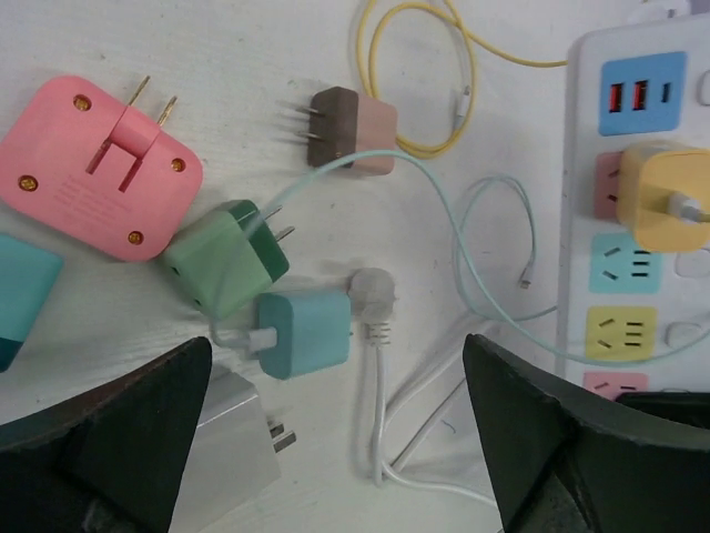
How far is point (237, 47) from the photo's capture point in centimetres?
21.1

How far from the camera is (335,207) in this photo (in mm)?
257

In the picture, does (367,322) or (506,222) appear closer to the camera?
(367,322)

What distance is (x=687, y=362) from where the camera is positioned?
9.32 inches

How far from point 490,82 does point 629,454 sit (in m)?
0.338

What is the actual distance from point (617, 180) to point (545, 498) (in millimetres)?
180

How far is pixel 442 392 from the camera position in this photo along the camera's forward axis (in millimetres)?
338

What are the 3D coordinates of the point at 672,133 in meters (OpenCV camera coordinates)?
(0.146, -0.064, 0.202)

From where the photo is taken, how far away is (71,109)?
158 millimetres

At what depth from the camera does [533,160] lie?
391mm

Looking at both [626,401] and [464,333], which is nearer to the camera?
[626,401]

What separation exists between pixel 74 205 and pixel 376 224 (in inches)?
6.53

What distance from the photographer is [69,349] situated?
0.178 metres

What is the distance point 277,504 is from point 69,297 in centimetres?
16.2

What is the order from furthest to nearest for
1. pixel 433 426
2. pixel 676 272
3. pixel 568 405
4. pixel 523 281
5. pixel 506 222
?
pixel 523 281 > pixel 506 222 > pixel 433 426 > pixel 676 272 > pixel 568 405

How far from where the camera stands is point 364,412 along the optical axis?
287 millimetres

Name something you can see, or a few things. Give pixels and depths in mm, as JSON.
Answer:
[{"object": "teal charger", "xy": [20, 297], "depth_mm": 146}, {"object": "white adapter", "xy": [240, 444], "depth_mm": 201}, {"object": "power strip", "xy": [639, 277], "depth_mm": 227}, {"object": "yellow plug", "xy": [662, 200], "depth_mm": 183}]

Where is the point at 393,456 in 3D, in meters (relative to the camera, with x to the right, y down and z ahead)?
(0.022, 0.135, 0.311)
